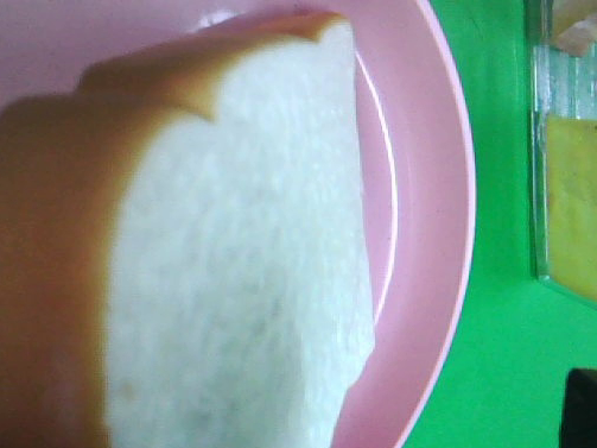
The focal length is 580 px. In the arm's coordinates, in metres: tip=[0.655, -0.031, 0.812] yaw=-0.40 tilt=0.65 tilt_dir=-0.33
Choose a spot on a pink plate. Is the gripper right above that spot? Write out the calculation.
Pink plate: at (36, 44)
Where the gripper would land: (203, 297)
Gap right in the picture: about -0.036 m
Gap up in the picture: about 0.070 m
Picture right, in the arm's axes = (cos(yaw), sin(yaw)) = (cos(-0.40), sin(-0.40)) = (0.921, -0.389)
Picture up, in the arm's axes = (-sin(yaw), cos(yaw)) = (0.389, 0.921)
Move = gap right * picture right + gap up * picture up = -0.036 * (0.921, -0.389) + 0.070 * (0.389, 0.921) = (-0.006, 0.078) m
Target = tip + move = (0.655, -0.031) + (-0.006, 0.078) = (0.649, 0.047) m
Length of the move = sqrt((-0.006)^2 + 0.078^2) = 0.078 m
Lined up (within 0.02 m)? 0.078 >= 0.02, so no
